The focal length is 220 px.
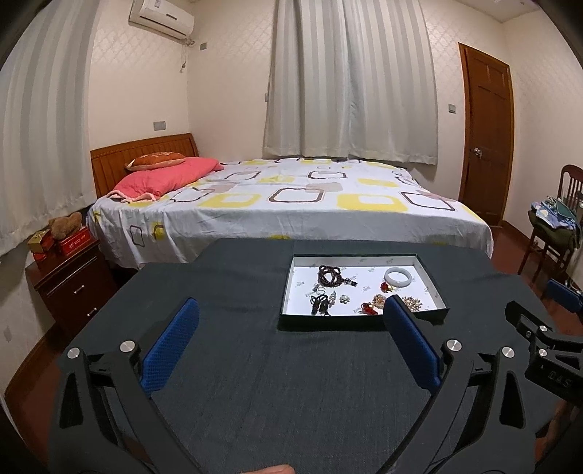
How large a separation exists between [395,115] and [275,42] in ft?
4.350

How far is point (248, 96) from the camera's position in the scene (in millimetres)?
1868

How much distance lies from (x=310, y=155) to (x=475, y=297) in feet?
5.933

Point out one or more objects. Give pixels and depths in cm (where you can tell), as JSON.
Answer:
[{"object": "dark grey table", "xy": [255, 383], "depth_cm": 28.1}, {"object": "bed", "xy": [292, 204], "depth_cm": 82.1}, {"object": "wooden nightstand", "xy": [73, 284]}, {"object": "shallow black tray", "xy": [359, 323], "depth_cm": 36.1}, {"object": "white jade bangle", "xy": [399, 277]}, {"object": "dark bead bracelet", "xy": [330, 275]}]

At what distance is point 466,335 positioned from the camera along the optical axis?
11.96 inches

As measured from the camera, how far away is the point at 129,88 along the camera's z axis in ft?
3.776

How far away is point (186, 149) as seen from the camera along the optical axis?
6.584ft

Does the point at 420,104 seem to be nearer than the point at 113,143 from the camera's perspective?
No

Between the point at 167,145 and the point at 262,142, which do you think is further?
the point at 262,142

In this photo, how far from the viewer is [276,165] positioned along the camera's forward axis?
172.9 cm

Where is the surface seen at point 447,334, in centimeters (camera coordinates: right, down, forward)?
(29.3, 18.7, 31.9)

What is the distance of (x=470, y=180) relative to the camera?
1759 mm

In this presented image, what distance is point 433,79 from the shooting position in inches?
55.21

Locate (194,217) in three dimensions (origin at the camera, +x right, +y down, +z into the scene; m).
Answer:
(-0.383, -0.070, 0.829)

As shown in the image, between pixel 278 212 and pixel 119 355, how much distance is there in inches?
28.52

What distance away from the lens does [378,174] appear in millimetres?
1374

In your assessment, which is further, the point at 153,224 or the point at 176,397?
the point at 153,224

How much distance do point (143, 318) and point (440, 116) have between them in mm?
2508
